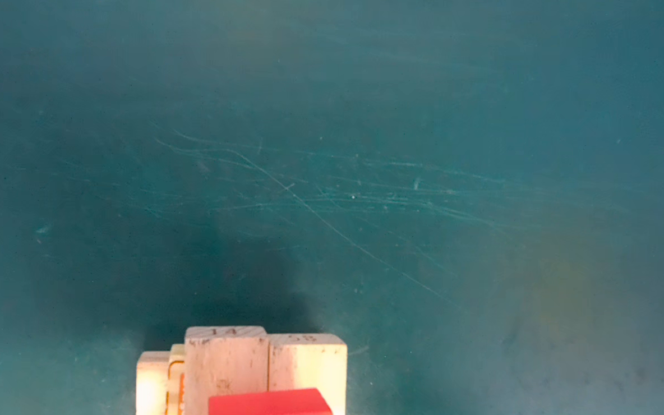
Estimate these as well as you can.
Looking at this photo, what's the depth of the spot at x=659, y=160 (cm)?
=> 20.9cm.
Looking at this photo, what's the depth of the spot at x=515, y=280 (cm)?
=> 18.4cm.
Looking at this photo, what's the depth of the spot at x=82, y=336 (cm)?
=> 12.5cm.
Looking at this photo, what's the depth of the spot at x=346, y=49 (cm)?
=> 16.3cm.
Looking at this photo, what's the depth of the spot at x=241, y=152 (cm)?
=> 14.8cm.
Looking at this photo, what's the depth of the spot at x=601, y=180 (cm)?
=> 19.9cm.
